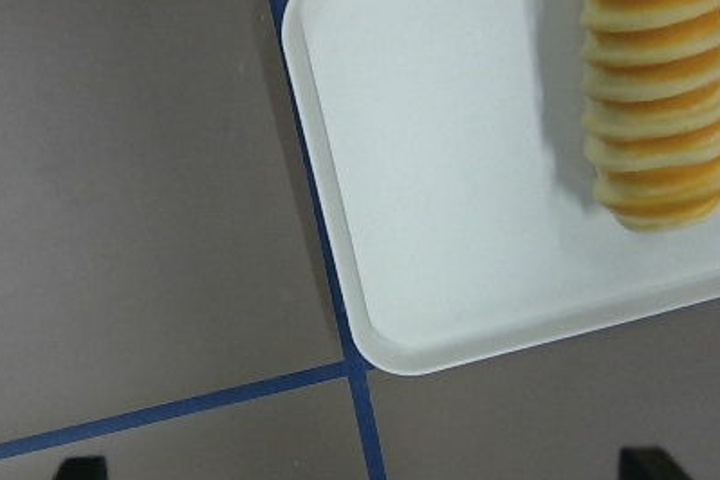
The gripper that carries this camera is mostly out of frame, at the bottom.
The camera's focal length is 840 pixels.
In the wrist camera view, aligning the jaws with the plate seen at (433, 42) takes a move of 5cm right and 9cm up.
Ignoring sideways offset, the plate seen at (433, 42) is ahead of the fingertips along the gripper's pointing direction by 24cm.
